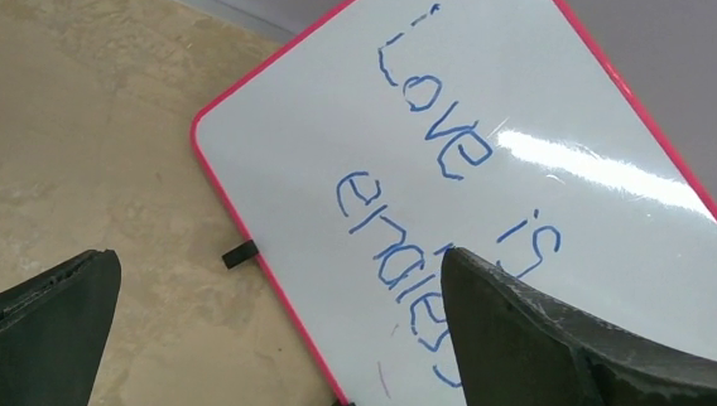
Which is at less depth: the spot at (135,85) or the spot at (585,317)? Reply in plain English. Looking at the spot at (135,85) and the spot at (585,317), the camera sits closer to the spot at (585,317).
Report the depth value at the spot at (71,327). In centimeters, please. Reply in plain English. The camera's distance to the spot at (71,327) comes out to 11.3 centimeters.
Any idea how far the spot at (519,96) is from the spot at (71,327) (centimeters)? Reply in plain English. In the real scene, the spot at (519,96) and the spot at (71,327) are separated by 34.4 centimeters, point to point.
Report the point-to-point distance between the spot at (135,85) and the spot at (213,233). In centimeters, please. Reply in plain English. The distance separating the spot at (135,85) and the spot at (213,233) is roughly 15.4 centimeters.
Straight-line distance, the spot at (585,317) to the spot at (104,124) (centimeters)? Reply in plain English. The spot at (585,317) and the spot at (104,124) sit about 43.7 centimeters from each other.
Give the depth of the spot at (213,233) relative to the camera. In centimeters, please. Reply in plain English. From where the picture was taken, the spot at (213,233) is about 45.9 centimeters away.
